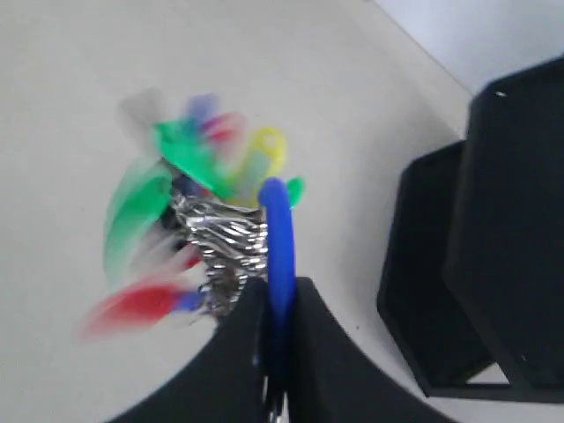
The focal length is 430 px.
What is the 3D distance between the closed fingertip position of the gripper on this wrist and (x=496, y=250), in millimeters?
264

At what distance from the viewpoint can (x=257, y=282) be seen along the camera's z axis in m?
0.111

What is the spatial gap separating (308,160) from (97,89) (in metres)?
0.277

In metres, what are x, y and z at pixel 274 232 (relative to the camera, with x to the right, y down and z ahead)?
(-0.002, 0.010, 0.109)

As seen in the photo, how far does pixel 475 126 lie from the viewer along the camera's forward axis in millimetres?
376

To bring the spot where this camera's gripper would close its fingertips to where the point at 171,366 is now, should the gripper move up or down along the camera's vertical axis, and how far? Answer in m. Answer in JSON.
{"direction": "down", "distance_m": 0.137}

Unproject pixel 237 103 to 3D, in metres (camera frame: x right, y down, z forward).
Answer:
(-0.056, -0.117, 0.564)

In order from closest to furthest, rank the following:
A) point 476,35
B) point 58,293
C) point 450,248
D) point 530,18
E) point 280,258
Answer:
point 280,258 < point 450,248 < point 58,293 < point 530,18 < point 476,35

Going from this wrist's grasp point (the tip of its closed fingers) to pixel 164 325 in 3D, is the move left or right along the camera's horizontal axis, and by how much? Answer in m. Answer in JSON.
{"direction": "left", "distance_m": 0.117}

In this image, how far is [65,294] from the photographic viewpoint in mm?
442

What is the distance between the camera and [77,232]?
1.538ft

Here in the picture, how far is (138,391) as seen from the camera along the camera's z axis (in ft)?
1.365

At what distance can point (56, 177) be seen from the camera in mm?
490

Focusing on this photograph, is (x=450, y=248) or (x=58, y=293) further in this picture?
(x=58, y=293)

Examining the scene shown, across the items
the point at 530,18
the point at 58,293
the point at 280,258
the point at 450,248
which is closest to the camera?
the point at 280,258

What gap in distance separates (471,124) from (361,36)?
0.317 metres

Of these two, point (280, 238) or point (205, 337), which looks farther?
point (205, 337)

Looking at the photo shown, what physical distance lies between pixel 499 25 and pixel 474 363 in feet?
1.291

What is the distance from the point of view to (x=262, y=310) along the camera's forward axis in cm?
9.6

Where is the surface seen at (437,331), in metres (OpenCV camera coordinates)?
(0.165, 0.145, 0.461)

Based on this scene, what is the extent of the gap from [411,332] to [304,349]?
0.413 m

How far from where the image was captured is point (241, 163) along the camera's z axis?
52.9 cm

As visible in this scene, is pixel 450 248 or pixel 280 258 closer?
pixel 280 258

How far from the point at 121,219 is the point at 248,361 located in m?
0.439

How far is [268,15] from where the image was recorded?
63.3cm

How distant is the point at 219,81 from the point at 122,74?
0.401 ft

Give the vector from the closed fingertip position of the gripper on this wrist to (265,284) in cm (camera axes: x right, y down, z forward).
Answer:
(-0.3, -0.9, -1.1)
